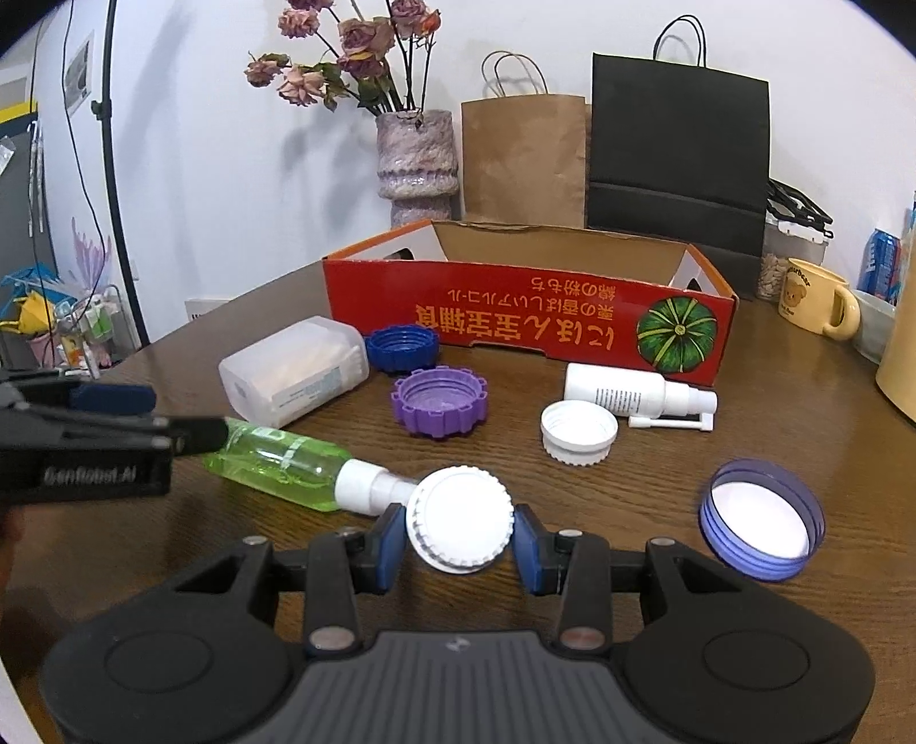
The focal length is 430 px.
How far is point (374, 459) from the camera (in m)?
0.226
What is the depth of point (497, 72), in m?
0.542
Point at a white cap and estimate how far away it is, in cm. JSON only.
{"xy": [459, 510], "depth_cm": 13.9}
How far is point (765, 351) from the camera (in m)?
0.340
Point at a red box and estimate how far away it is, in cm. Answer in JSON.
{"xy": [573, 295], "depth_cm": 28.3}
